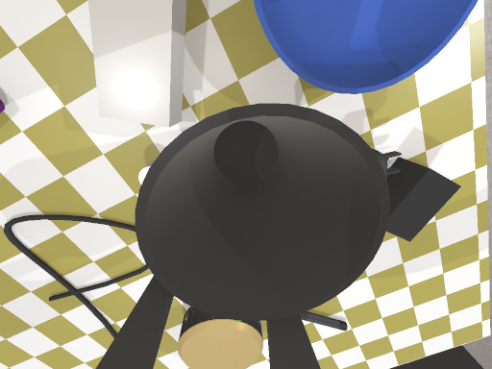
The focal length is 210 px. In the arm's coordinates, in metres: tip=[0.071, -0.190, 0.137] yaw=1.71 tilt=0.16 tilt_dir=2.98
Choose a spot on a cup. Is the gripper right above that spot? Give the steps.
Cup: pixel (262, 211)
Spot straight below the gripper: (226, 199)
Error right in the image ≈ 0.025 m
Error up in the image ≈ 0.014 m (as if seen from straight overhead; perspective puts the point's pixel below the landing spot)
Image right, in the arm's axes = (cos(yaw), sin(yaw)) = (cos(1.71), sin(1.71)) = (-0.139, 0.990)
Image up, in the arm's axes = (-sin(yaw), cos(yaw)) = (-0.990, -0.139)
Move = error right × image right + error up × image up = 0.025 × (-0.139, 0.990) + 0.014 × (-0.990, -0.139) = (-0.017, 0.023) m
New position = tip + move = (0.071, -0.190) + (-0.017, 0.023) = (0.054, -0.167) m
Length of the move = √((-0.017)² + 0.023²) = 0.029 m
Lined up (within 0.02 m)? 0.029 ≥ 0.02, so no
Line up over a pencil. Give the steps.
Pencil: pixel (324, 320)
Spot straight below the gripper: (226, 199)
Error right in the image ≈ 0.109 m
Error up in the image ≈ -0.150 m
Image right, in the arm's axes = (cos(yaw), sin(yaw)) = (cos(1.71), sin(1.71)) = (-0.139, 0.990)
Image up, in the arm's axes = (-sin(yaw), cos(yaw)) = (-0.990, -0.139)
Move = error right × image right + error up × image up = 0.109 × (-0.139, 0.990) + (-0.150) × (-0.990, -0.139) = (0.133, 0.129) m
New position = tip + move = (0.071, -0.190) + (0.133, 0.129) = (0.204, -0.061) m
Length of the move = √(0.133² + 0.129²) = 0.185 m
Lined up before the move (within 0.02 m)? 0.185 ≥ 0.02, so no
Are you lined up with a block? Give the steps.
Block: pixel (139, 59)
Spot straight below the gripper: (226, 199)
Error right in the image ≈ -0.044 m
Error up in the image ≈ 0.099 m
Image right, in the arm's axes = (cos(yaw), sin(yaw)) = (cos(1.71), sin(1.71)) = (-0.139, 0.990)
Image up, in the arm's axes = (-sin(yaw), cos(yaw)) = (-0.990, -0.139)
Move = error right × image right + error up × image up = -0.044 × (-0.139, 0.990) + 0.099 × (-0.990, -0.139) = (-0.092, -0.057) m
New position = tip + move = (0.071, -0.190) + (-0.092, -0.057) = (-0.021, -0.247) m
Length of the move = √((-0.092)² + (-0.057)²) = 0.108 m
Lined up (within 0.02 m)? 0.108 ≥ 0.02, so no
